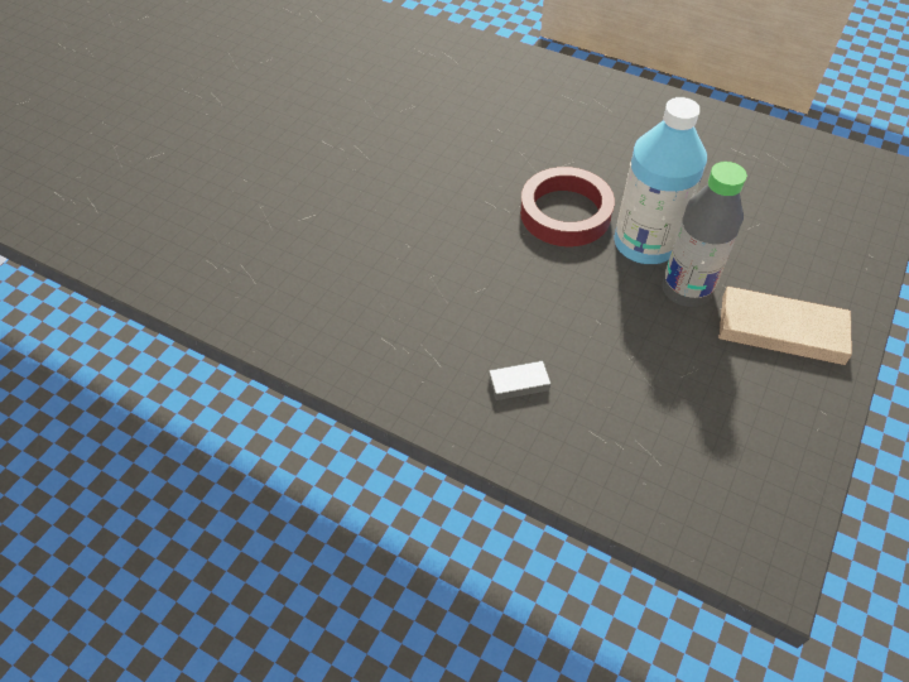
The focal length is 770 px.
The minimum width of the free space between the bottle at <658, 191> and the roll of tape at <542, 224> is 9 mm.
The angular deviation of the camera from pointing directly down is 37°.
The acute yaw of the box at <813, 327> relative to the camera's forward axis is 74°.
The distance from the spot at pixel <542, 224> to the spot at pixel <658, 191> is 133 mm.
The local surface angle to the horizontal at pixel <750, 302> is 0°.
